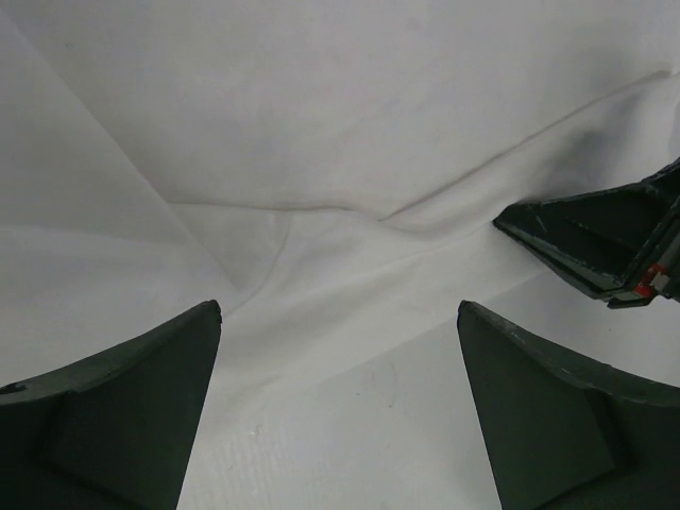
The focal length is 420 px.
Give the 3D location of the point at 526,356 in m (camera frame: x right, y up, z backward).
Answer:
(0.042, -0.021, -0.094)

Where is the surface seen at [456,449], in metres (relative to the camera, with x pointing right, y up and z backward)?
(0.091, -0.151, -0.333)

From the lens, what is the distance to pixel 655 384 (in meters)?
0.077

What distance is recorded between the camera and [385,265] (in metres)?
0.246

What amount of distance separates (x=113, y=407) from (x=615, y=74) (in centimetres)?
38.8

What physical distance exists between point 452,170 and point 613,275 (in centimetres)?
11.3

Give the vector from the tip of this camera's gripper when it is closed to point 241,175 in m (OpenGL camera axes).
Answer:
(-0.045, 0.057, -0.044)

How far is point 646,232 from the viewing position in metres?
0.246

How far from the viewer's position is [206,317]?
0.134 meters

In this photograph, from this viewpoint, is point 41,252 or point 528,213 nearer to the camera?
point 41,252

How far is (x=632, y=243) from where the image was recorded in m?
0.245

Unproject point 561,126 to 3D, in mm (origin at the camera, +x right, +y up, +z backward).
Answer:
(159, 98, -300)

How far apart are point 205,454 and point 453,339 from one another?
0.177m

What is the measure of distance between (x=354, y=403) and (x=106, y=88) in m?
0.214

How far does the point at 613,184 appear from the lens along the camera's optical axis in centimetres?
35.2

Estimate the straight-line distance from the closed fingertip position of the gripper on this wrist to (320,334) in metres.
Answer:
0.092

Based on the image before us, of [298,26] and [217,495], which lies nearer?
[298,26]

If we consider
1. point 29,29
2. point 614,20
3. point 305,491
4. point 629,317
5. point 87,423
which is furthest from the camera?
point 629,317

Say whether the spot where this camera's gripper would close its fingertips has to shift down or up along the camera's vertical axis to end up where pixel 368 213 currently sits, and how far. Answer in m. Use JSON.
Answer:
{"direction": "up", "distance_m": 0.044}

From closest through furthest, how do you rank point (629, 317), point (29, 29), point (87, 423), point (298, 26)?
point (87, 423) < point (29, 29) < point (298, 26) < point (629, 317)

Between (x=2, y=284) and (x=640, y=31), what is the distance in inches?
17.20

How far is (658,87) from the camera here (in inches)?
13.83

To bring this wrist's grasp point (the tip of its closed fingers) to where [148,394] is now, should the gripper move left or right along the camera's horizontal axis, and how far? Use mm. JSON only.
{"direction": "left", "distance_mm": 43}

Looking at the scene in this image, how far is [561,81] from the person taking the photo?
288 mm

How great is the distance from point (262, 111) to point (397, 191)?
0.290 feet

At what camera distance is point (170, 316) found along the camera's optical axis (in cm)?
18.9

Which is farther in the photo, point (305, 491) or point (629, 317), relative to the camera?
point (629, 317)
